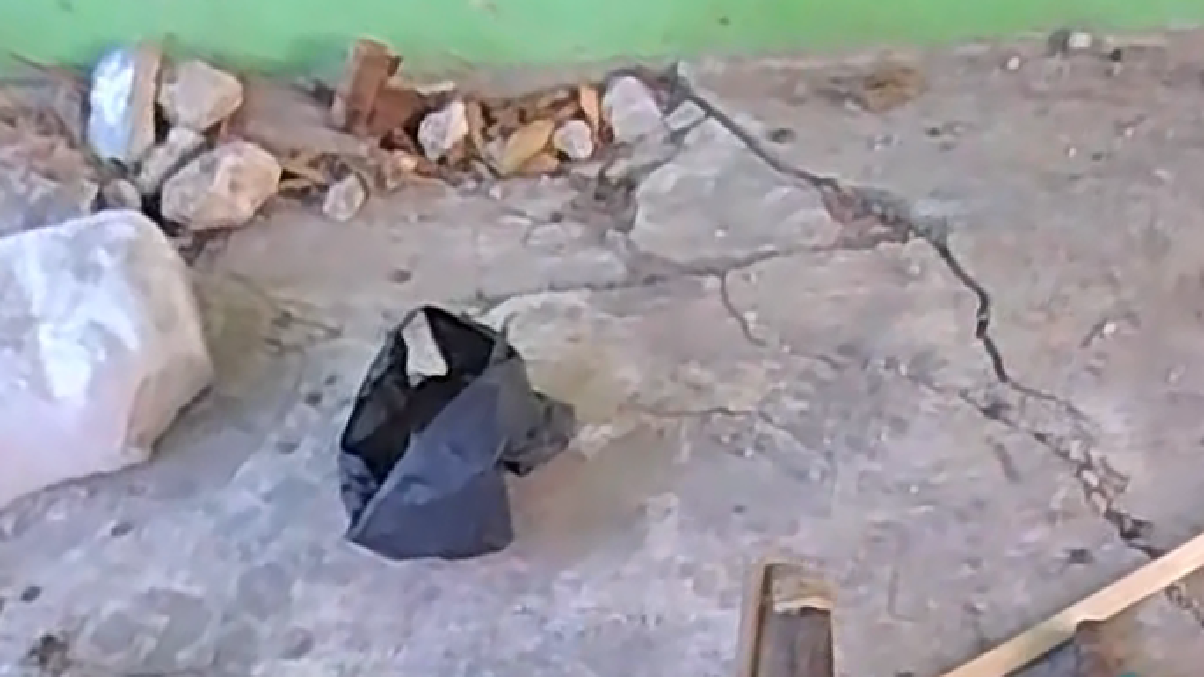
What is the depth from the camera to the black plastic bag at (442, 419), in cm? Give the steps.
Edges: (507, 335), (385, 557)
Real size across the line of sight ≈ 18.2 cm
Size in pixels = √((507 - 385)² + (557 - 335)²) = 253 px
Focal length ≈ 1380 px
Depth = focal length × real size / size in pixels = 1380 × 18.2 / 253 = 99.3 cm
